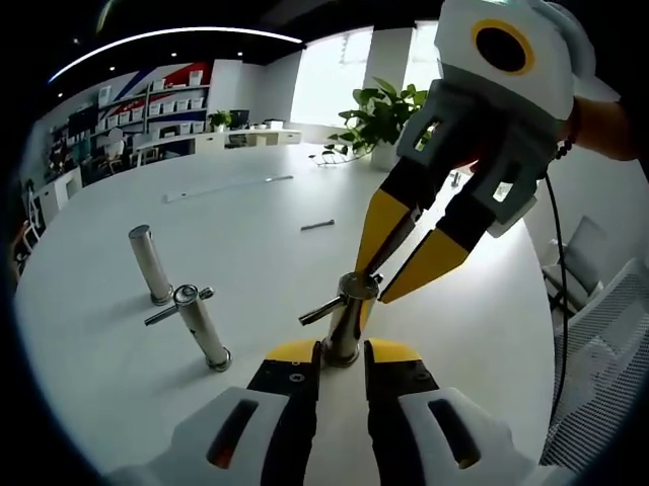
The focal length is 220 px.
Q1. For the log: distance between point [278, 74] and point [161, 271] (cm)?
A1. That's roughly 534.2 centimetres.

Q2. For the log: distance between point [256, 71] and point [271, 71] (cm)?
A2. That's roughly 42.2 centimetres.

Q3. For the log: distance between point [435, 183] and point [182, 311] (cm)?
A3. That's roughly 14.1 centimetres.

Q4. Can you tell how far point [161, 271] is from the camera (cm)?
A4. 13.0 centimetres or so.

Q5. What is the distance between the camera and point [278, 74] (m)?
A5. 3.556 metres or so.

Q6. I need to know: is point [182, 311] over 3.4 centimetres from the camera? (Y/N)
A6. Y

